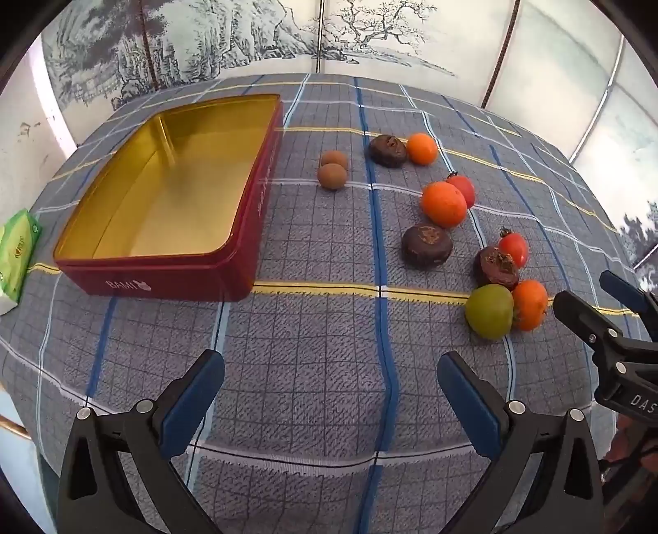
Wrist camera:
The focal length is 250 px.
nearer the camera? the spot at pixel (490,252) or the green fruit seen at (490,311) the green fruit seen at (490,311)
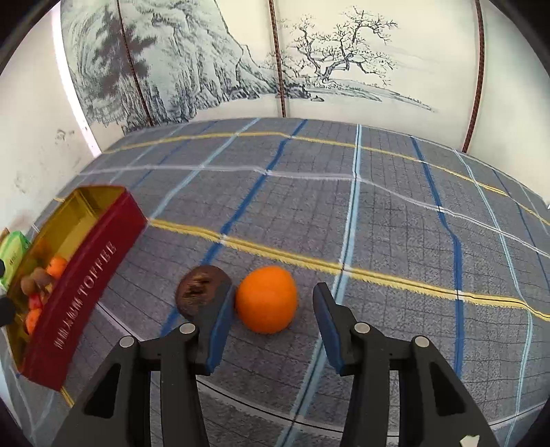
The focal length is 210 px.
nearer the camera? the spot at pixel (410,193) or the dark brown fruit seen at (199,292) the dark brown fruit seen at (199,292)
